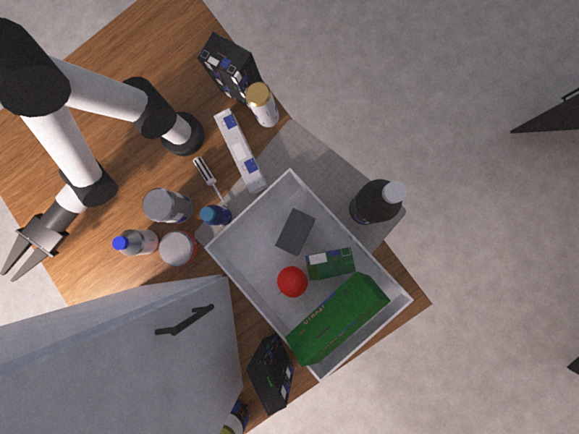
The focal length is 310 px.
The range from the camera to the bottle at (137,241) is 686 millimetres.
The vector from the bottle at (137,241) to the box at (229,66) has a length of 424 millimetres.
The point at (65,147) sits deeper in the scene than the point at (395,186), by 87 millimetres.
